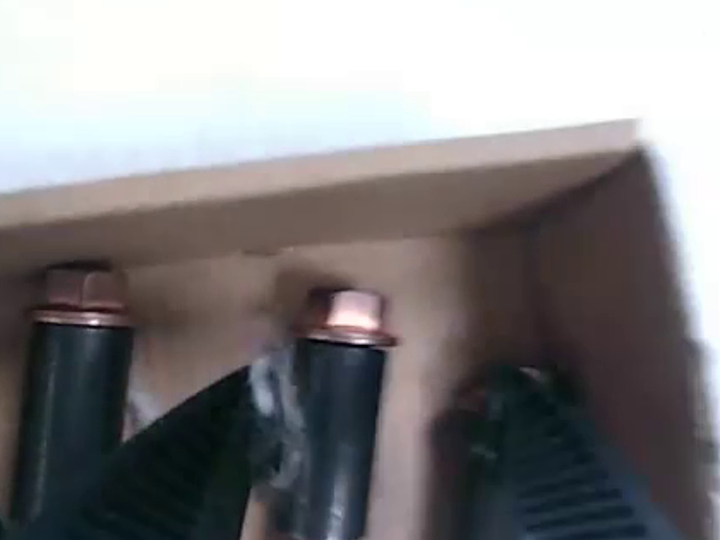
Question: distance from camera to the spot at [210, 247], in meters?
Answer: Roughly 0.149 m

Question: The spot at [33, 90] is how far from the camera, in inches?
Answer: Roughly 6.2 in

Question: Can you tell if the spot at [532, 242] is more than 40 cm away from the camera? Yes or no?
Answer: No

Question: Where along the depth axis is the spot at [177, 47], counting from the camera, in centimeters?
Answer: Roughly 16.2 cm

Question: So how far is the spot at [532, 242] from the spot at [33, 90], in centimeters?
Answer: Roughly 10.9 cm

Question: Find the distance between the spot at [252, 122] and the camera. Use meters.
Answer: Roughly 0.162 m

